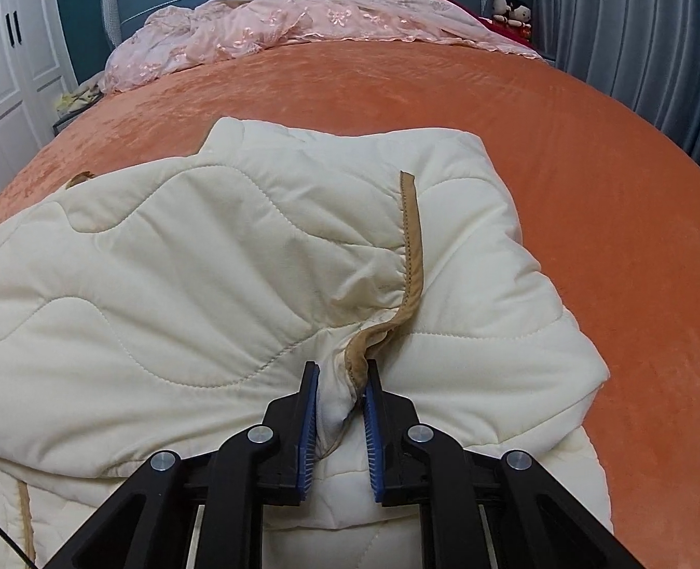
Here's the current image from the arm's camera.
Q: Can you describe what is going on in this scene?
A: A black two-jawed gripper is holding part of a quilted item that lies folded on a bed. Behind it is a rumpled lacy fabric, with a white panelled cupboard door on the left and a curtain on the right.
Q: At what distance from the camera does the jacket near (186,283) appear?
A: 11.9 cm
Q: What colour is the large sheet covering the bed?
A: The sheet is orange.
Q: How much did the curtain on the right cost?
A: The photo doesn't show the curtain's price, so I can't tell.
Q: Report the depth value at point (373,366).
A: 10.2 cm
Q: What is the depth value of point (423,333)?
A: 10.9 cm
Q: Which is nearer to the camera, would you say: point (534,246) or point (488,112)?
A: point (534,246)
